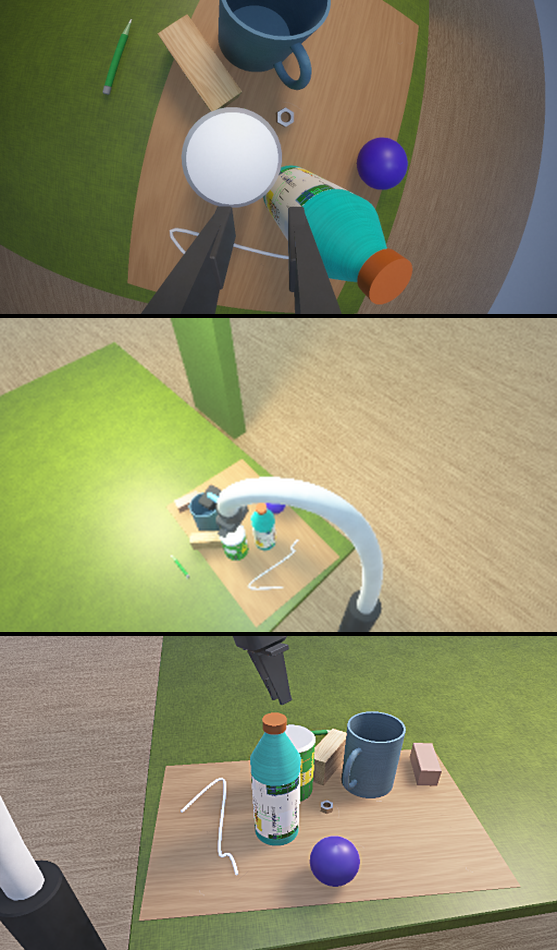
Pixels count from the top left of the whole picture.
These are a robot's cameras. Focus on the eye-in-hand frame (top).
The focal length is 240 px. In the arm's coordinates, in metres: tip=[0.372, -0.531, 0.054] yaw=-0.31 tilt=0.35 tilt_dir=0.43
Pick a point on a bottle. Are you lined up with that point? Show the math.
Bottle: at (341, 233)
Spot straight below the gripper: (243, 185)
Error right in the image ≈ 0.053 m
Error up in the image ≈ -0.023 m
Image right, in the arm's axes = (cos(yaw), sin(yaw)) = (cos(-0.31), sin(-0.31)) = (0.952, -0.305)
Image up, in the arm's axes = (-sin(yaw), cos(yaw)) = (0.305, 0.952)
Move = error right × image right + error up × image up = 0.053 × (0.952, -0.305) + (-0.023) × (0.305, 0.952) = (0.043, -0.038) m
New position = tip + move = (0.372, -0.531) + (0.043, -0.038) = (0.415, -0.569) m
Distance to move = √(0.043² + (-0.038)²) = 0.057 m
Lined up (within 0.02 m)? 0.057 ≥ 0.02, so no
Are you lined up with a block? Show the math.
Block: at (200, 64)
Spot straight below the gripper: (243, 185)
Error right in the image ≈ -0.034 m
Error up in the image ≈ 0.103 m
Image right, in the arm's axes = (cos(yaw), sin(yaw)) = (cos(-0.31), sin(-0.31)) = (0.952, -0.305)
Image up, in the arm's axes = (-sin(yaw), cos(yaw)) = (0.305, 0.952)
Move = error right × image right + error up × image up = -0.034 × (0.952, -0.305) + 0.103 × (0.305, 0.952) = (-0.001, 0.108) m
New position = tip + move = (0.372, -0.531) + (-0.001, 0.108) = (0.371, -0.423) m
Distance to move = √((-0.001)² + 0.108²) = 0.108 m
Lined up (within 0.02 m)? 0.108 ≥ 0.02, so no
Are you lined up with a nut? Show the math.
Nut: at (290, 115)
Spot straight below the gripper: (243, 185)
Error right in the image ≈ 0.066 m
Error up in the image ≈ 0.054 m
Image right, in the arm's axes = (cos(yaw), sin(yaw)) = (cos(-0.31), sin(-0.31)) = (0.952, -0.305)
Image up, in the arm's axes = (-sin(yaw), cos(yaw)) = (0.305, 0.952)
Move = error right × image right + error up × image up = 0.066 × (0.952, -0.305) + 0.054 × (0.305, 0.952) = (0.079, 0.031) m
New position = tip + move = (0.372, -0.531) + (0.079, 0.031) = (0.451, -0.500) m
Distance to move = √(0.079² + 0.031²) = 0.085 m
Lined up (within 0.02 m)? 0.085 ≥ 0.02, so no
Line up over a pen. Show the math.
Pen: at (116, 60)
Spot straight below the gripper: (243, 185)
Error right in the image ≈ -0.141 m
Error up in the image ≈ 0.125 m
Image right, in the arm's axes = (cos(yaw), sin(yaw)) = (cos(-0.31), sin(-0.31)) = (0.952, -0.305)
Image up, in the arm's axes = (-sin(yaw), cos(yaw)) = (0.305, 0.952)
Move = error right × image right + error up × image up = -0.141 × (0.952, -0.305) + 0.125 × (0.305, 0.952) = (-0.096, 0.162) m
New position = tip + move = (0.372, -0.531) + (-0.096, 0.162) = (0.276, -0.369) m
Distance to move = √((-0.096)² + 0.162²) = 0.188 m
Lined up before the move (within 0.02 m)? 0.188 ≥ 0.02, so no
